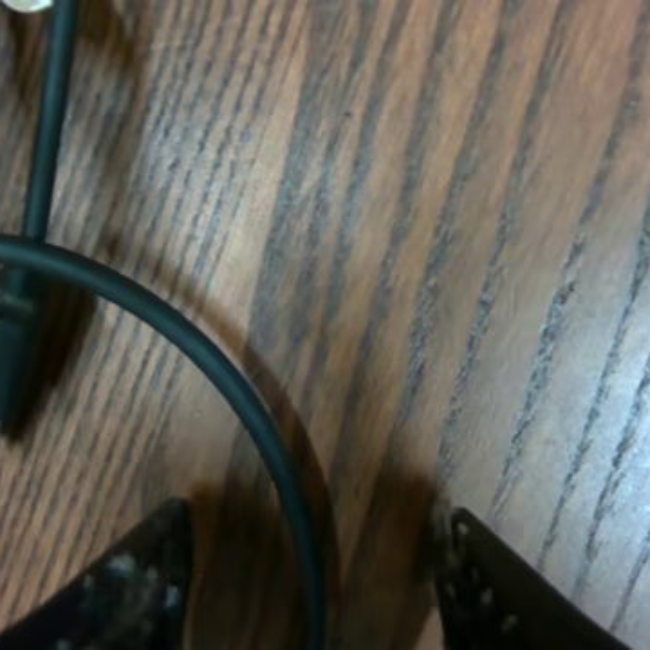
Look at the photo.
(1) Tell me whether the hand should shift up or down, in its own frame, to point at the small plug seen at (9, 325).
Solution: up
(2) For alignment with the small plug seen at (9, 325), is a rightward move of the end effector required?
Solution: No.
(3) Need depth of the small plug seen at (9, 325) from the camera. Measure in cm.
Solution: 8.8
